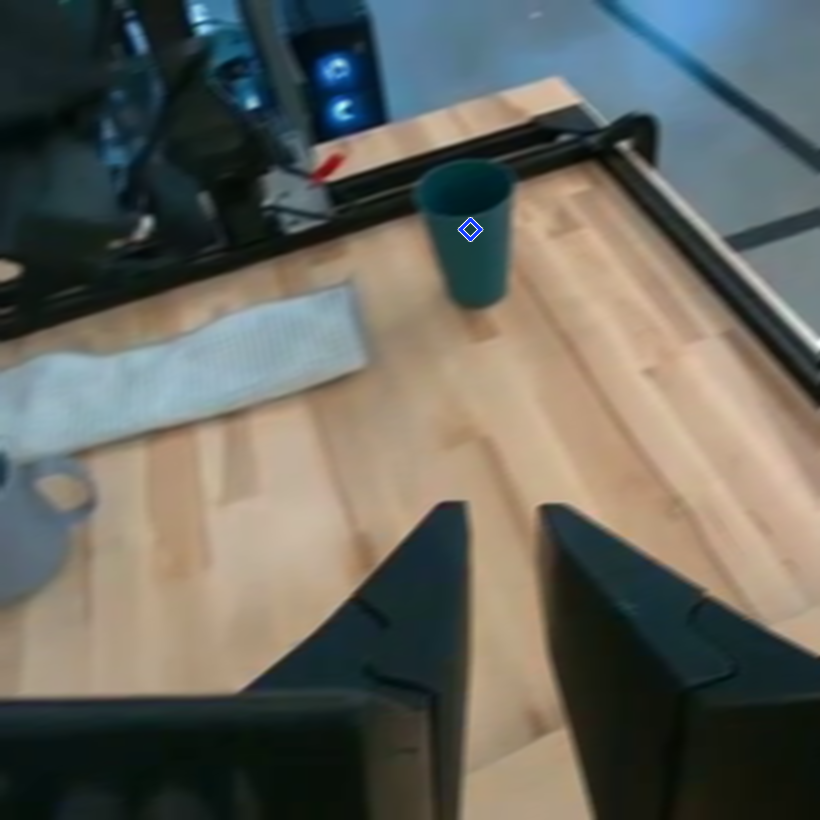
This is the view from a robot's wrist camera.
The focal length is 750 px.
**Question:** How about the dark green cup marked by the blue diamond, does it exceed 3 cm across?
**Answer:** Yes

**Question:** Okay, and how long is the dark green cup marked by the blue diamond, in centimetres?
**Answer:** My estimate is 12.4 cm.

